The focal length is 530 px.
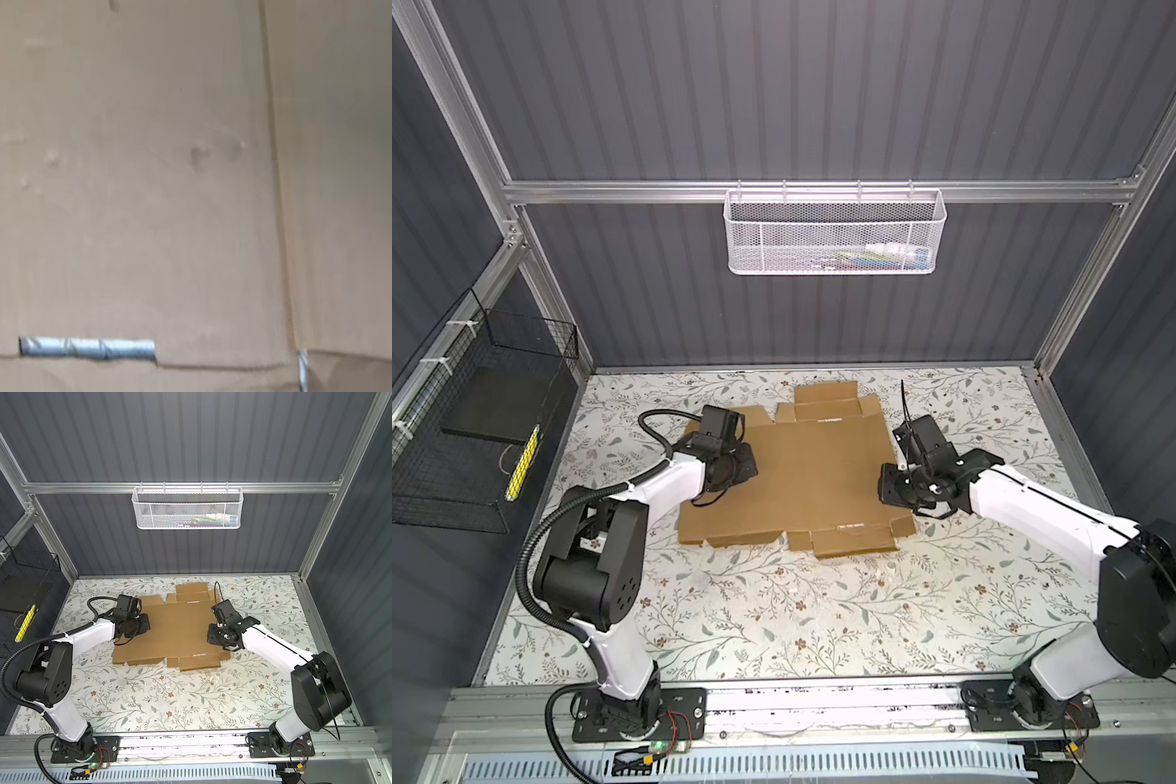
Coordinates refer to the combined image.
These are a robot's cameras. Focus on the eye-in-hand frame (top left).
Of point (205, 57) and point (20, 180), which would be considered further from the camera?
point (20, 180)

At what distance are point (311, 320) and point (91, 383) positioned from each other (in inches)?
3.34

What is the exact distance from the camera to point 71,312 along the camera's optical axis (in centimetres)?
20.4

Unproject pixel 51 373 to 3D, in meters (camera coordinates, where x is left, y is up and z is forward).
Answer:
(0.058, -0.064, 0.207)

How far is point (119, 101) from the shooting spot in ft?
0.63

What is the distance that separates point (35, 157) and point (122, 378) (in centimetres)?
8.5

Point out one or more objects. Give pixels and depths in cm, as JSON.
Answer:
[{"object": "sheet", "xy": [70, 62], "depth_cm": 19.5}]

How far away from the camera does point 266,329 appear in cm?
18.9

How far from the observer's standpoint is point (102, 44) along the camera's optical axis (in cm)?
19.2

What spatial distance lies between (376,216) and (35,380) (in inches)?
5.50

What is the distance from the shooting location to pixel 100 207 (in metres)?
0.20

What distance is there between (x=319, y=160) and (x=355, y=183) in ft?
0.04

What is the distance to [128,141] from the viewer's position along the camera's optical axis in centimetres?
19.3

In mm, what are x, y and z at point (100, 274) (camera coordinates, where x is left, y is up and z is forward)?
(38, -27, 200)

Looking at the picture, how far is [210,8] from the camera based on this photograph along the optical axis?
18.2 centimetres

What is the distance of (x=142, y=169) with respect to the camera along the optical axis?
0.19 meters
